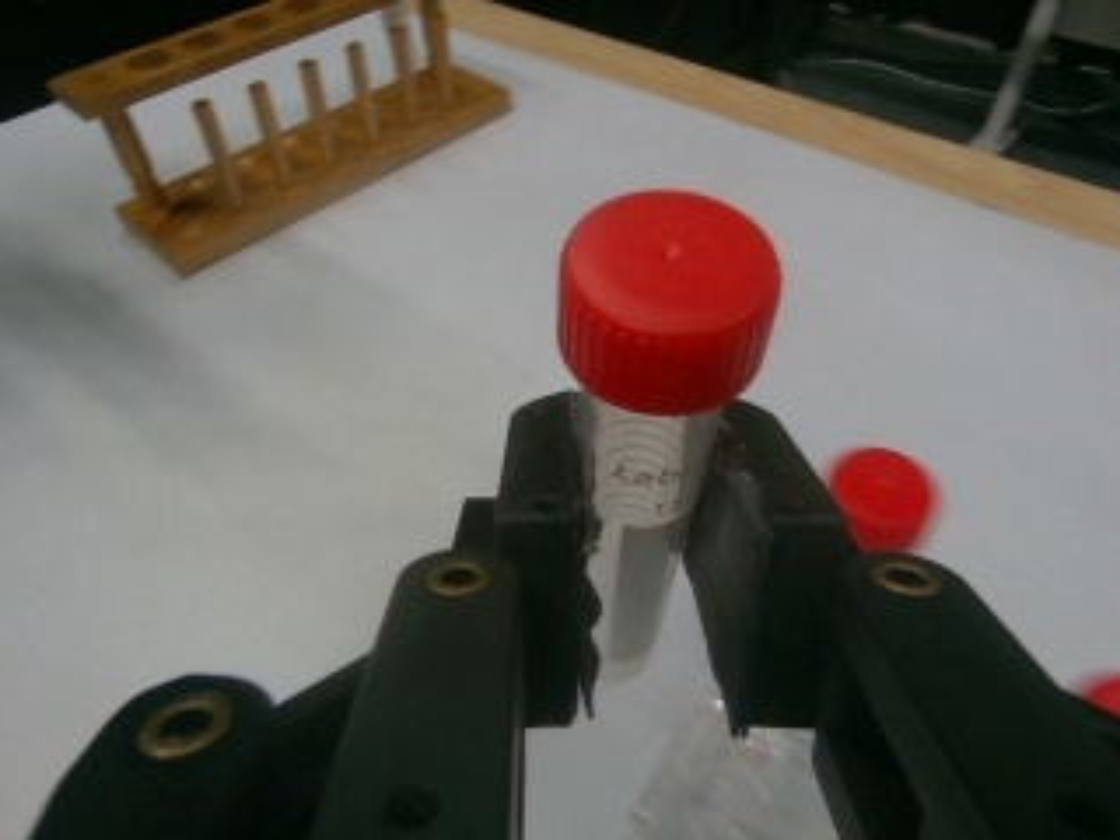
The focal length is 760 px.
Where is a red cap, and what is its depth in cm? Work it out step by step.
Location: (670, 271)
Edges: (664, 415), (673, 194)
Span in pixels = sqrt((673 - 664)**2 + (415 - 194)**2) = 221 px
True span ~ 2.0 cm
Distance from the camera = focal length * true span / span in pixels = 760 * 2.0 / 221 = 6.9 cm
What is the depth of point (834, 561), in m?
0.074
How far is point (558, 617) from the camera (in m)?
0.076
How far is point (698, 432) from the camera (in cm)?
7.7
